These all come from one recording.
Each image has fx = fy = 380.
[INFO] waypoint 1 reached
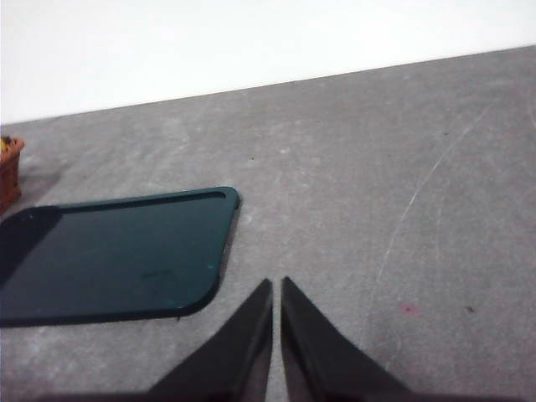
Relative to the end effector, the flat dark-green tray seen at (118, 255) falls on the left.
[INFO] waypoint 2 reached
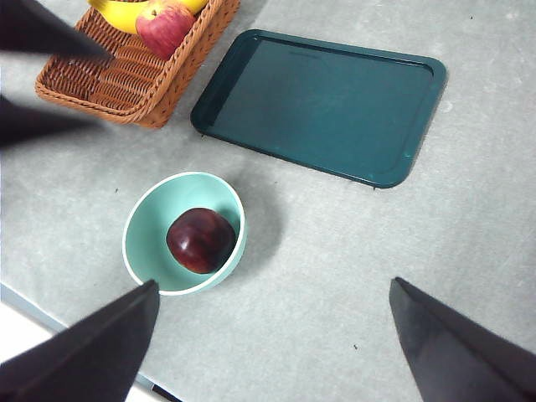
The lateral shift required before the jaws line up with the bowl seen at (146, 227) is 12.8 cm left.
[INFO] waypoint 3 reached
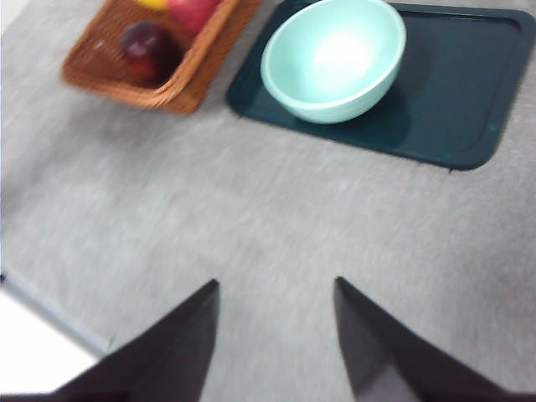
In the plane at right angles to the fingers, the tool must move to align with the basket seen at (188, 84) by 8.9 cm left and 4.2 cm up.
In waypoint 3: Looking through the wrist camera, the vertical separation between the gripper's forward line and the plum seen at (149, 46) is 7.9 cm up.
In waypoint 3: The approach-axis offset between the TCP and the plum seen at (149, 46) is 34.9 cm.
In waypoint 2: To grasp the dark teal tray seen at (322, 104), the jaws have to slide right.
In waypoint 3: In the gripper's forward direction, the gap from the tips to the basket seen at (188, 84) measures 30.3 cm.
